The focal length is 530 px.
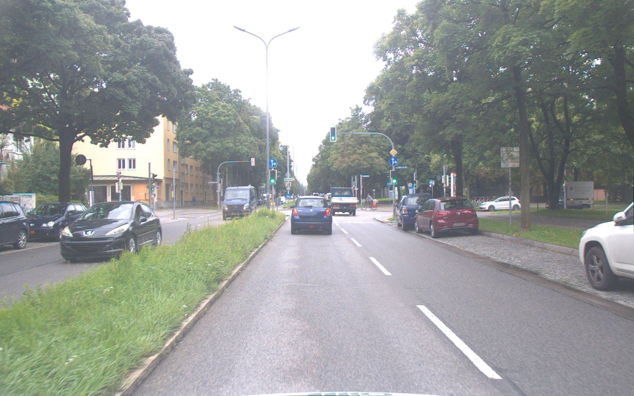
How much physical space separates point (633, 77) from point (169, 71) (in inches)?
859

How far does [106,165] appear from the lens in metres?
71.6

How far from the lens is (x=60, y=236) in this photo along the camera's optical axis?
21.0 m

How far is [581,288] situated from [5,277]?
11.1 metres

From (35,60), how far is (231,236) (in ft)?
42.0

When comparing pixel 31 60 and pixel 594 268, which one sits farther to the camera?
pixel 31 60

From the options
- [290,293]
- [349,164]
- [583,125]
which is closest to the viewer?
[290,293]

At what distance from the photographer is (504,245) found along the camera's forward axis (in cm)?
1608

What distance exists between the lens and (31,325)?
4.73 metres

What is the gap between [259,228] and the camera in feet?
59.7

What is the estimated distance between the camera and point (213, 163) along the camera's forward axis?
69686 mm

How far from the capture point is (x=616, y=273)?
8.63 meters

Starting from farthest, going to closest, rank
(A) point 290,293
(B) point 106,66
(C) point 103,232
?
(B) point 106,66, (C) point 103,232, (A) point 290,293

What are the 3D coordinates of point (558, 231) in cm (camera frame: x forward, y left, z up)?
(1818, -806, -119)

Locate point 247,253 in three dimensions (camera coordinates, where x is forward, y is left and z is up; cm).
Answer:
(1214, 170, -128)

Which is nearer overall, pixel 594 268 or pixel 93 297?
pixel 93 297

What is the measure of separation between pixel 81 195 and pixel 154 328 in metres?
44.4

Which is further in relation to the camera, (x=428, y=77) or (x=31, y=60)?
(x=428, y=77)

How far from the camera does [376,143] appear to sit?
7287 centimetres

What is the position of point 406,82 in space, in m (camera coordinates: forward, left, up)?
(27.29, -4.34, 5.49)

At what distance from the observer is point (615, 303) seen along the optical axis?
7915mm

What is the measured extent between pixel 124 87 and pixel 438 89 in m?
15.4

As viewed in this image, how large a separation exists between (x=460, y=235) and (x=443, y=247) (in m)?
4.28
